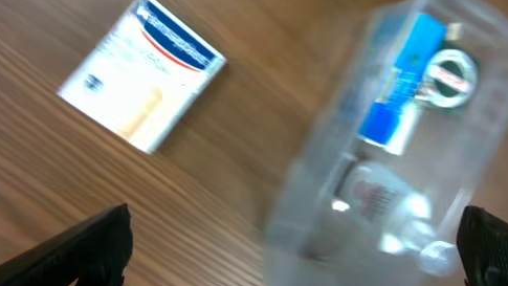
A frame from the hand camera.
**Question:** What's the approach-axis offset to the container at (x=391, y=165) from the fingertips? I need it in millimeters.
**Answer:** Around 254 mm to go.

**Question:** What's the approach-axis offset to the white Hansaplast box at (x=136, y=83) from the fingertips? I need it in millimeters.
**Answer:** Around 186 mm to go.

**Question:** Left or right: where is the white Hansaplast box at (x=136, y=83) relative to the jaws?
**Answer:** Left, that's it.

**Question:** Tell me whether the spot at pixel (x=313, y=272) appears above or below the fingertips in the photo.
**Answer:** The spot at pixel (x=313, y=272) appears below the fingertips in the photo.

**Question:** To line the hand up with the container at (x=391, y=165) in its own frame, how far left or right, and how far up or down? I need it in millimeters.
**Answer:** Move 110 mm right and 166 mm down.

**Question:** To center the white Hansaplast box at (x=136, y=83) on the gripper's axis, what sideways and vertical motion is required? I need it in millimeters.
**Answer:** Shift 131 mm left and 35 mm down.

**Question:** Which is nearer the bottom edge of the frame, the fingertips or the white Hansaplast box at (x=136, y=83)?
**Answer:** The fingertips are nearer the bottom of the frame than the white Hansaplast box at (x=136, y=83).

